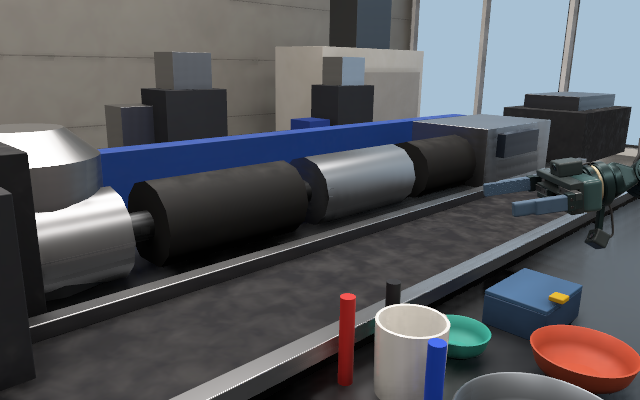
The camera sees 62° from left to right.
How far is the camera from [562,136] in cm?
225.4

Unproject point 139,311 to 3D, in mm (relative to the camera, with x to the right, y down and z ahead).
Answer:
(-271, 167, 798)

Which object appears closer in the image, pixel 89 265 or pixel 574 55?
pixel 89 265

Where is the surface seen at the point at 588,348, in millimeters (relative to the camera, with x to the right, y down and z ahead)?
(375, 208, 743)

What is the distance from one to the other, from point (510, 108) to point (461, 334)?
1.83 meters

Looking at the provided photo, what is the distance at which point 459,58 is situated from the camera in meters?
5.35

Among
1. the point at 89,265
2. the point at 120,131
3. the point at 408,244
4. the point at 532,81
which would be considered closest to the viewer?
the point at 89,265

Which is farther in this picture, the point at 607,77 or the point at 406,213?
the point at 607,77

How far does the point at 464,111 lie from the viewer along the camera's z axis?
5410 mm

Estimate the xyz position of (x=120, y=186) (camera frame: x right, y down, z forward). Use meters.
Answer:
(-0.500, -0.034, 1.332)

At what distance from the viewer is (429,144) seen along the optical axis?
1659 mm

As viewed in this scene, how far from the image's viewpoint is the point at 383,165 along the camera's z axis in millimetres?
1459

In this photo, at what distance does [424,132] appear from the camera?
191.4cm

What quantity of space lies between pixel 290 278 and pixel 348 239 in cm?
23.0

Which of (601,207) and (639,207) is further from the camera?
(639,207)

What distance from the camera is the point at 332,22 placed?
4055 millimetres

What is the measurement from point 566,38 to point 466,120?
3.21 m

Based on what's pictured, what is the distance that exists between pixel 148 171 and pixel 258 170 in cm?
35.1

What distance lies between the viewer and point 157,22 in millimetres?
3755

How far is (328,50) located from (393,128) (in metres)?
1.78

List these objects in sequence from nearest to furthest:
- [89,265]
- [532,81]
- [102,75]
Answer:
[89,265] → [102,75] → [532,81]

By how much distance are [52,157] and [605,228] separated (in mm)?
1285

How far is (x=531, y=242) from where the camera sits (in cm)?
108.1
